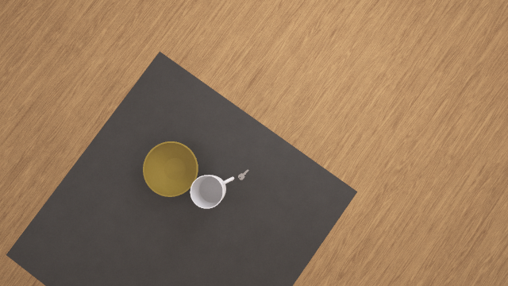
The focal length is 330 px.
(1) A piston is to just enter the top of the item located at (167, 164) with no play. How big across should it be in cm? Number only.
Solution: 16.5
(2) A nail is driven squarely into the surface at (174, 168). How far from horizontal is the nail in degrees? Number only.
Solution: 90
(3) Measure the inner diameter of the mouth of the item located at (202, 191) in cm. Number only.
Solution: 9.3
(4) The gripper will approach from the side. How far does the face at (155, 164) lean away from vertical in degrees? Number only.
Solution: 48
